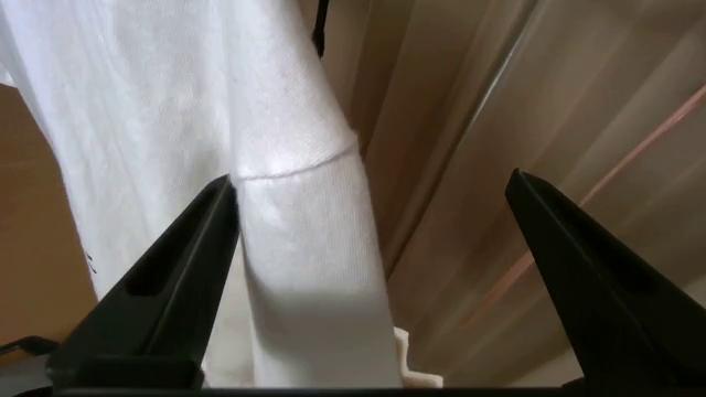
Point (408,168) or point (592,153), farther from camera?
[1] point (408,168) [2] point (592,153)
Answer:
1
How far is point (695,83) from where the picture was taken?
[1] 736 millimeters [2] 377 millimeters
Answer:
2
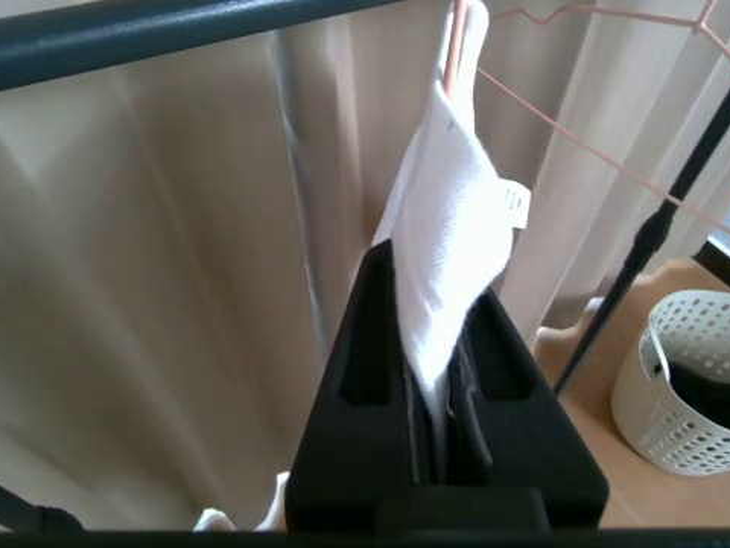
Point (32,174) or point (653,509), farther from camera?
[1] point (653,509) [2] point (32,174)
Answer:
1
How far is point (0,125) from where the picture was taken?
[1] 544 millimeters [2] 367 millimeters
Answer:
2
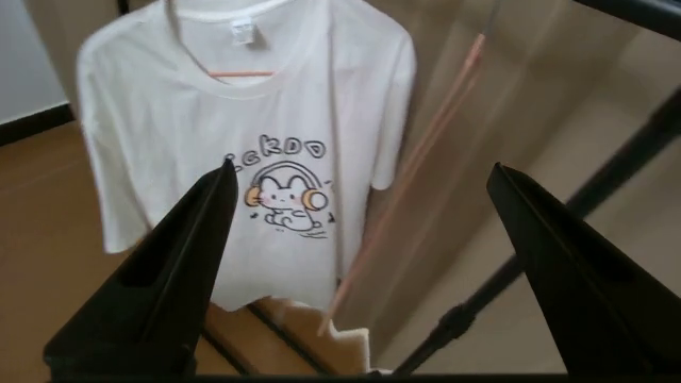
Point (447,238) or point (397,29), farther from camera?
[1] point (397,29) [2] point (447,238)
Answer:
2
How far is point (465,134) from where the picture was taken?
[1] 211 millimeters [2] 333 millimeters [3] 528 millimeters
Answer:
3
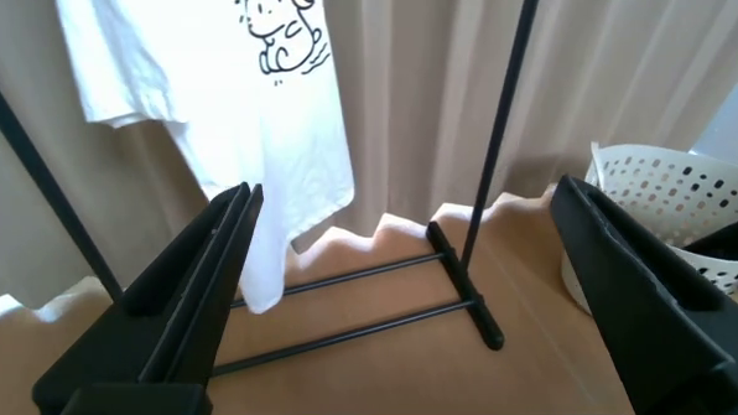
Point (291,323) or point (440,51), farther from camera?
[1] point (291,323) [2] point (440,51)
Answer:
1
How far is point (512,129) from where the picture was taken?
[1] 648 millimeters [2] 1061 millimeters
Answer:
2
